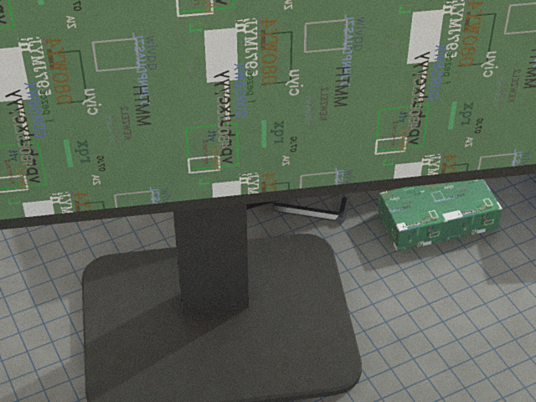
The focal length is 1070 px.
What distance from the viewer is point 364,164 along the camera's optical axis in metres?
0.784

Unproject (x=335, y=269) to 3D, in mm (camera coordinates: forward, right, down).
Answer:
(928, 58, 59)

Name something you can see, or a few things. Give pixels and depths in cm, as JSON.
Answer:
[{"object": "hex key", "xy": [315, 212], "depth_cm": 97.9}]

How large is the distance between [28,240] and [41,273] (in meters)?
0.043

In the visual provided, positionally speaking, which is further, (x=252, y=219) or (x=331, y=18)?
(x=252, y=219)

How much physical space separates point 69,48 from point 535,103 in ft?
1.081

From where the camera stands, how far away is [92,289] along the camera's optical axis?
912 mm

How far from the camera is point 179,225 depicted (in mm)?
815

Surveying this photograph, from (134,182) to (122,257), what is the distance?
0.188 m

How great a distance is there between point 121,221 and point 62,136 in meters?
0.266

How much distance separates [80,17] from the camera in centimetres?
65.8

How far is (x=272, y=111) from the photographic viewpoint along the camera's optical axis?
735mm

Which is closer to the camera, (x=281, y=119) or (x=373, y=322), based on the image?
(x=281, y=119)

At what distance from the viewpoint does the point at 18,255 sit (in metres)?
0.952

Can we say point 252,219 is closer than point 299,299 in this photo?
No

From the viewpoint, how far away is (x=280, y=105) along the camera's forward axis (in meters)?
0.731

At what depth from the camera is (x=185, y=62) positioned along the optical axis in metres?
0.694

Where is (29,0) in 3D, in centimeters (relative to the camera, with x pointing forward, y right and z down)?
(64.4, -14.3, -12.0)
